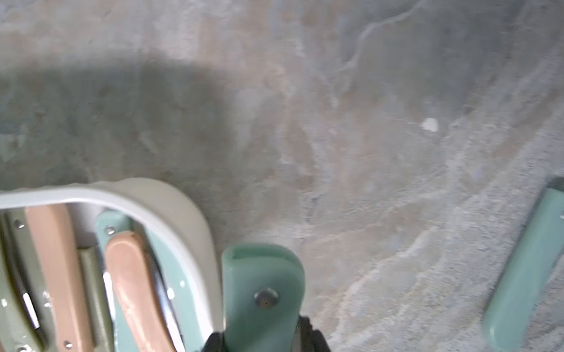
Let me know the depth of the spot at pixel (222, 83). No need to be exact.
0.17m
What's the distance to the teal fruit knife at (260, 282) from the camera position? No need to be exact.
0.08m
Say how far the teal fruit knife at (260, 282) is from the spot at pixel (539, 227). No need to be exact.
0.18m
Checking: how far is the spot at pixel (97, 336) from my camera right now? No need to be exact.
0.18m
